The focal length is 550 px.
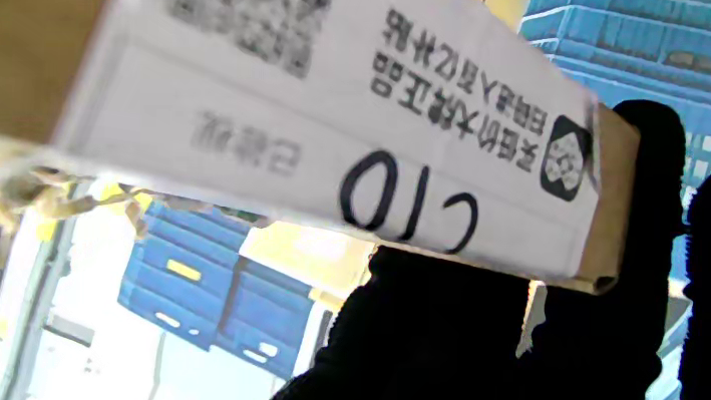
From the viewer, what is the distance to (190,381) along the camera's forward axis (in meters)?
0.414

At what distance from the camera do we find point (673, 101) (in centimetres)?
29.7

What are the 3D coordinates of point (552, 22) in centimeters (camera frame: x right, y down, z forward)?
(12.6, -11.4, 33.2)

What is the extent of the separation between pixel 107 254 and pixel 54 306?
7.4 centimetres

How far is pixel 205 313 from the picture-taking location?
40.3 cm

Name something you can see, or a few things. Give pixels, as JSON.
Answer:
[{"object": "white shipping label", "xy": [322, 80]}]

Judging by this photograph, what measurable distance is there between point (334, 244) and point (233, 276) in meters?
0.078

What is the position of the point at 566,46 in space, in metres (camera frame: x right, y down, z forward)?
(0.133, -0.097, 0.326)

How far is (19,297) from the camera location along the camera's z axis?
1.700 feet

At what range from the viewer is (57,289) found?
0.491m

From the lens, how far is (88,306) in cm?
47.2

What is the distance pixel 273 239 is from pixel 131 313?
0.129m

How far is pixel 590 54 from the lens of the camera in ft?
1.047

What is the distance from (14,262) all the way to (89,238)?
9.7 centimetres

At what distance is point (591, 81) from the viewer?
1.036 feet
